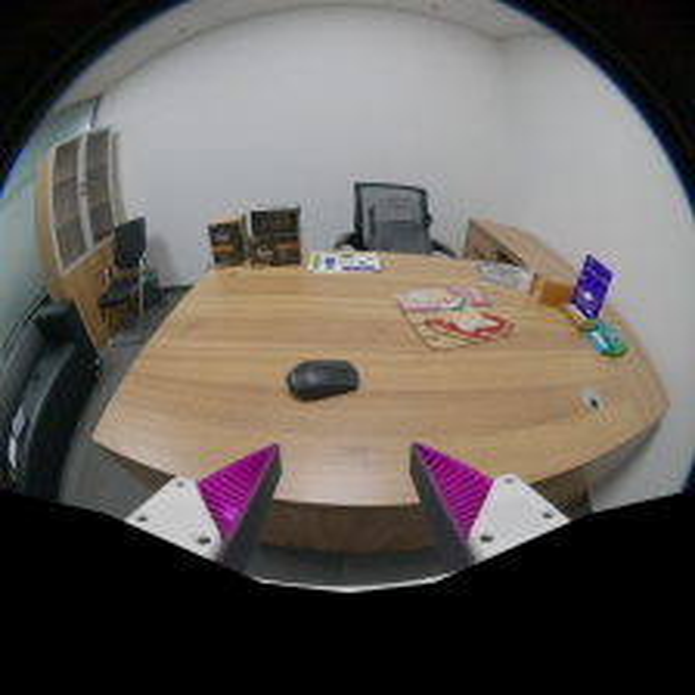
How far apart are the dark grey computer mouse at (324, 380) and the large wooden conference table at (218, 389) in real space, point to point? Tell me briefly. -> Around 17.3 centimetres.
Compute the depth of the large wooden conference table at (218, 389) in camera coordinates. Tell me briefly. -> The large wooden conference table at (218, 389) sits about 39.7 centimetres away.
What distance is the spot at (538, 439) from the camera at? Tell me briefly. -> 33.1 centimetres.
